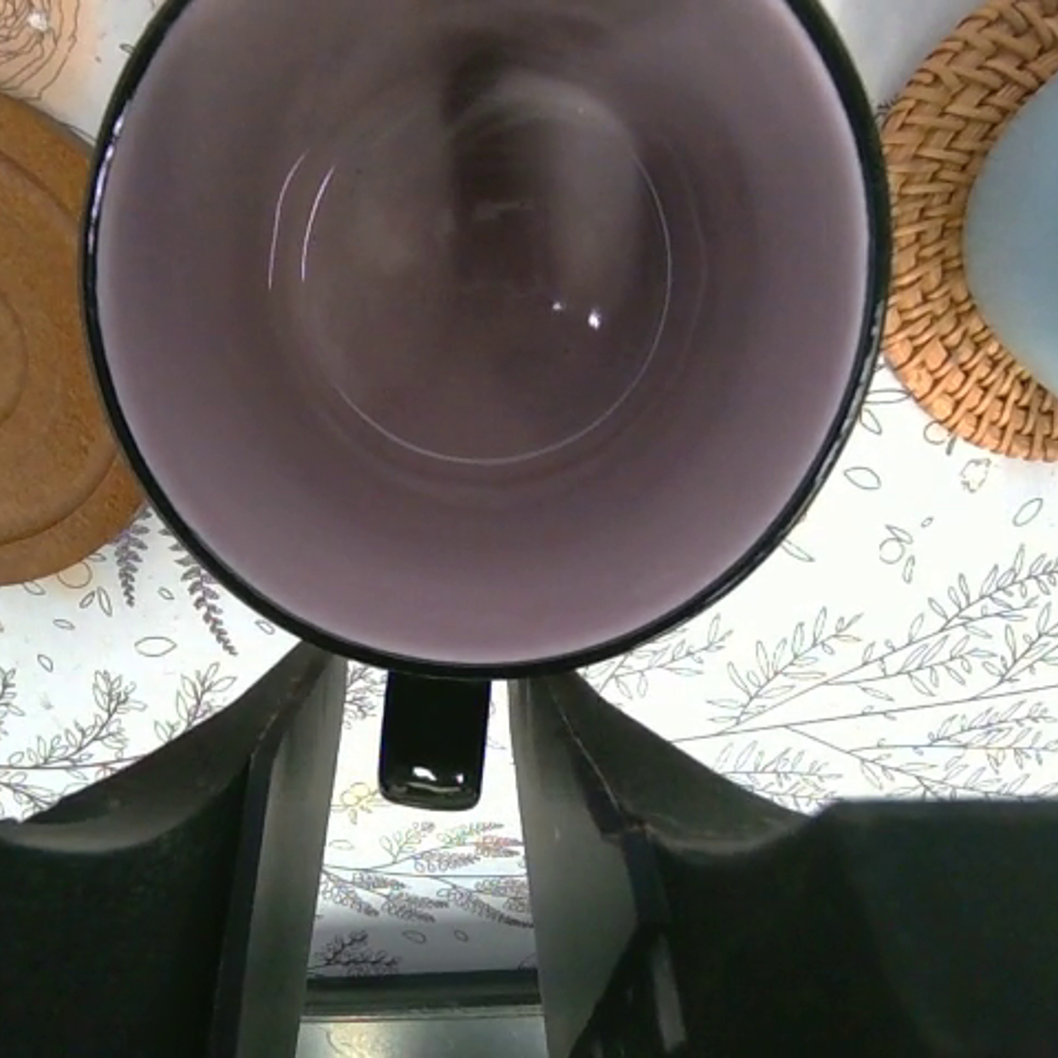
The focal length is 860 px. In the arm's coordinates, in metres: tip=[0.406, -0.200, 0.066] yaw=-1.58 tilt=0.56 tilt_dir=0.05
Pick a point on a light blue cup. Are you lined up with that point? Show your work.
Light blue cup: at (1052, 236)
Going straight down, the gripper lands at: (422, 647)
Gap right in the picture: about 0.096 m
Gap up in the picture: about 0.069 m
Picture right, in the arm's axes = (cos(yaw), sin(yaw)) = (cos(-1.58), sin(-1.58)) = (-0.009, -1.000)
Picture up, in the arm's axes = (-sin(yaw), cos(yaw)) = (1.000, -0.009)
Move = gap right * picture right + gap up * picture up = 0.096 * (-0.009, -1.000) + 0.069 * (1.000, -0.009) = (0.068, -0.097) m
New position = tip + move = (0.406, -0.200) + (0.068, -0.097) = (0.474, -0.297) m
Distance to move = sqrt(0.068^2 + (-0.097)^2) = 0.118 m
Lined up (within 0.02 m)? 0.118 >= 0.02, so no
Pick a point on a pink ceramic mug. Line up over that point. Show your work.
Pink ceramic mug: at (486, 296)
Going straight down, the gripper lands at: (422, 647)
Gap right in the picture: about 0.009 m
Gap up in the picture: about 0.058 m
Picture right, in the arm's axes = (cos(yaw), sin(yaw)) = (cos(-1.58), sin(-1.58)) = (-0.009, -1.000)
Picture up, in the arm's axes = (-sin(yaw), cos(yaw)) = (1.000, -0.009)
Move = gap right * picture right + gap up * picture up = 0.009 * (-0.009, -1.000) + 0.058 * (1.000, -0.009) = (0.058, -0.010) m
New position = tip + move = (0.406, -0.200) + (0.058, -0.010) = (0.464, -0.210) m
Distance to move = sqrt(0.058^2 + (-0.010)^2) = 0.059 m
Lined up already (within 0.02 m)? 0.059 >= 0.02, so no
